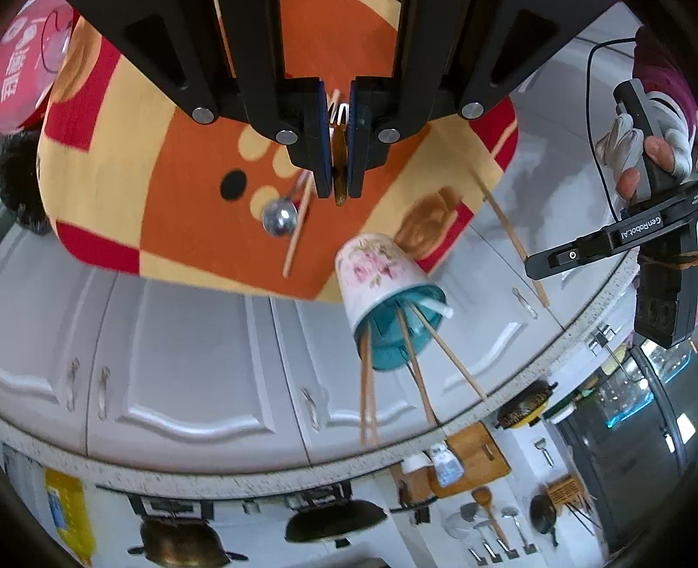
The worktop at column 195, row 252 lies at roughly 284 millimeters from the camera.
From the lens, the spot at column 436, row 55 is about 47 millimeters away.
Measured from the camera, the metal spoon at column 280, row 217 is 278 millimeters away.
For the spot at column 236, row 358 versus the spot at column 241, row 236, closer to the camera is the spot at column 241, row 236.
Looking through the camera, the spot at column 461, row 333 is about 724 millimeters away.
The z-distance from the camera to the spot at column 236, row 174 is 246 millimeters.
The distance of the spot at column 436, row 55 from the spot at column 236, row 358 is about 629 millimeters.
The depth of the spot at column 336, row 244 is 350 millimeters.
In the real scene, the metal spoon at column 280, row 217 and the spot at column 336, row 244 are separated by 95 millimeters, point to point.
